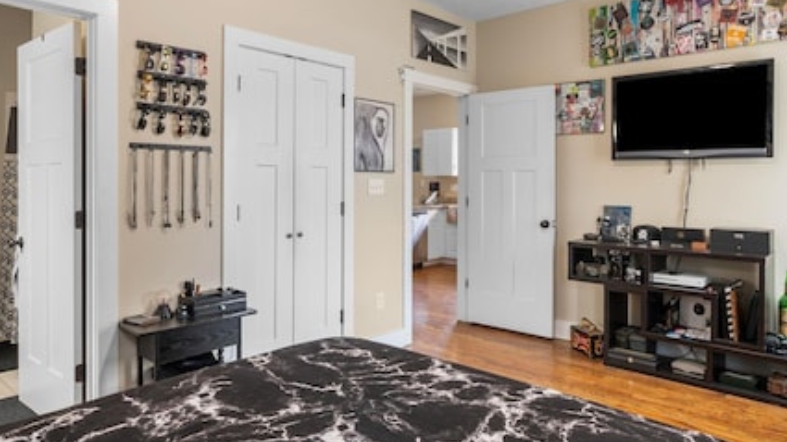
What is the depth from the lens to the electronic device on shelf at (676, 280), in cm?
354.6
